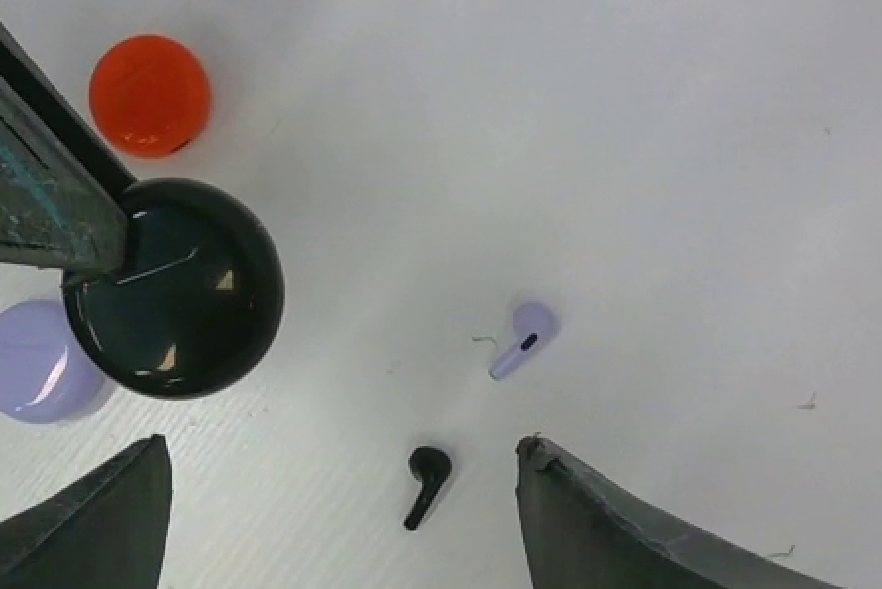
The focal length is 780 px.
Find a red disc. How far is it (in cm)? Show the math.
Pixel: (151, 94)
Edge pixels: (88, 96), (211, 96)
Size in pixels = 211 − 88 = 123 px
Physical size ≈ 4.9 cm
Distance = focal length × physical size ÷ size in pixels = 780 × 4.9 ÷ 123 = 31.1 cm
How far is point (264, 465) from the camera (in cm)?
30.7
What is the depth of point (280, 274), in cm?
17.1
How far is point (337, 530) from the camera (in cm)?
30.3
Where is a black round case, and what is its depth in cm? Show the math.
Pixel: (175, 288)
Edge pixels: (117, 382), (243, 206)
Size in pixels = √((243 − 117)² + (382 − 206)²) = 216 px
Physical size ≈ 4.6 cm
Distance = focal length × physical size ÷ size in pixels = 780 × 4.6 ÷ 216 = 16.6 cm
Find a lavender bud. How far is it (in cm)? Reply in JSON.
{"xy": [522, 340], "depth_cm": 29.2}
